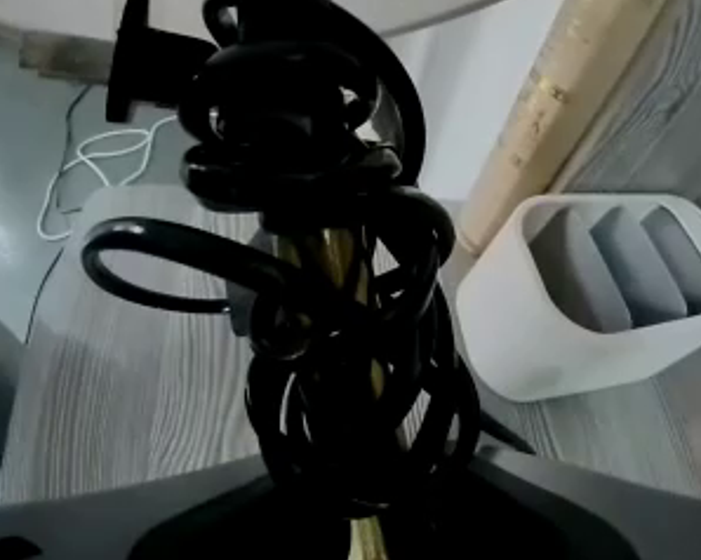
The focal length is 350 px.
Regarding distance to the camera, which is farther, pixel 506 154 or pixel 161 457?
pixel 506 154

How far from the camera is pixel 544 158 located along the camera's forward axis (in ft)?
0.596

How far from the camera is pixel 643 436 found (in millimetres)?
193

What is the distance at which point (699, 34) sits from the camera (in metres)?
0.096

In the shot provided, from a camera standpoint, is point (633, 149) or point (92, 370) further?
point (92, 370)

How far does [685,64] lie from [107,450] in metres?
0.359

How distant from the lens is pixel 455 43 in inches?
25.18

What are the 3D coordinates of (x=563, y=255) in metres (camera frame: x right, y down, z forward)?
(0.126, -0.014, 0.187)

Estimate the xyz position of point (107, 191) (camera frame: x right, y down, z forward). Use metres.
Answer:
(-0.200, -0.069, 0.262)

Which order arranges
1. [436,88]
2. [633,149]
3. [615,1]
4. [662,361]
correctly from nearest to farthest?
1. [615,1]
2. [633,149]
3. [662,361]
4. [436,88]

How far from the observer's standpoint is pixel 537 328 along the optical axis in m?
0.156

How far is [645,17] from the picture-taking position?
0.344 feet

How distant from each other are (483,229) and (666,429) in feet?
0.697

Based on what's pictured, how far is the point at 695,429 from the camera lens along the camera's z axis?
0.187 metres

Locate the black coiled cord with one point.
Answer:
(323, 295)

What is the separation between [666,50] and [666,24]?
0.042 ft

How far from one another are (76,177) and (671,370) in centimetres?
124.3

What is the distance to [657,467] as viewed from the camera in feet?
0.592
